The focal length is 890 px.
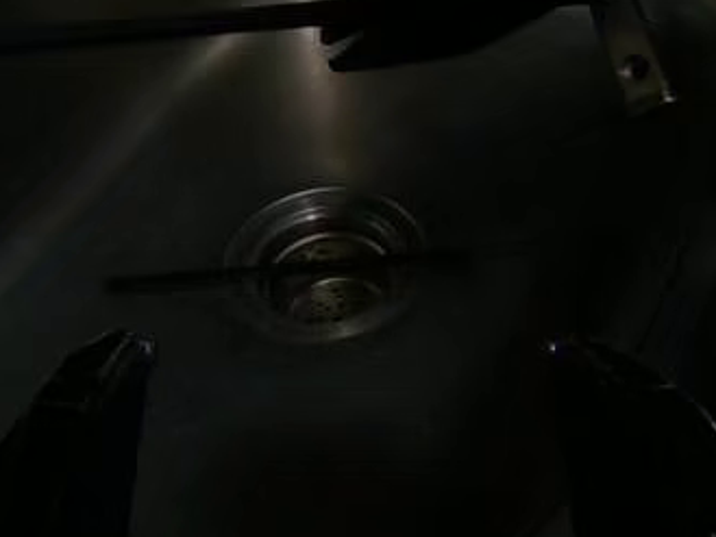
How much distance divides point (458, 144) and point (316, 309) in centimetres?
13.6

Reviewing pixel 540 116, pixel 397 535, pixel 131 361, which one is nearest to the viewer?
pixel 131 361

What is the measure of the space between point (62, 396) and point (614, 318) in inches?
13.47

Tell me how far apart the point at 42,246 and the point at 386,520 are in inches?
9.28

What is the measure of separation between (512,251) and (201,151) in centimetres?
18.8

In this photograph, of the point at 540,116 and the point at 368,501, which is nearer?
the point at 368,501

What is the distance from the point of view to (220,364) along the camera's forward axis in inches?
16.83

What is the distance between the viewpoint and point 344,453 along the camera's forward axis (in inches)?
15.42

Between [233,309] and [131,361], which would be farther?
[233,309]

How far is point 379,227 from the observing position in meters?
0.477

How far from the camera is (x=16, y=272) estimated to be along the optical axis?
45.4cm

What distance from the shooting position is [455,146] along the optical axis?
0.511m

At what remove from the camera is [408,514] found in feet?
1.207

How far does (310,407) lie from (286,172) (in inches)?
6.05

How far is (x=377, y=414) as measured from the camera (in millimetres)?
405

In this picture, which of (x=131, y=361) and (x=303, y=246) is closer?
(x=131, y=361)

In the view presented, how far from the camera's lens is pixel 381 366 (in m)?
0.421

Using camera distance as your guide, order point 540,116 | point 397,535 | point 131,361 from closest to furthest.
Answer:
1. point 131,361
2. point 397,535
3. point 540,116

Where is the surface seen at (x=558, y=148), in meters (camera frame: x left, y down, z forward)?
(-0.109, -0.066, 0.499)

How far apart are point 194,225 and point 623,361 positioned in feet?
1.313

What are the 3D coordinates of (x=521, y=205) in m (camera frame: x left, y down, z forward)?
(-0.085, -0.034, 0.478)

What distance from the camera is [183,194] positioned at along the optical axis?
49.5 centimetres

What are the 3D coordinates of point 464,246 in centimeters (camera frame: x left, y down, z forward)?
(-5.4, -1.2, 46.5)
